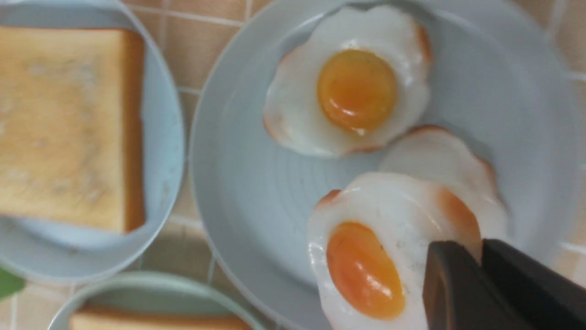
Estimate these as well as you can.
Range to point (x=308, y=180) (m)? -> 0.233 meters
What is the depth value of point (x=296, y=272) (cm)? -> 24.1 centimeters
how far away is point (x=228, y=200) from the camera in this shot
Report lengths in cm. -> 24.1 centimeters
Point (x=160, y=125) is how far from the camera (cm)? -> 24.7 centimeters
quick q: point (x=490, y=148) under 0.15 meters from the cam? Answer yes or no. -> no
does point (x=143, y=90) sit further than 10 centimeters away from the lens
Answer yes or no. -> yes
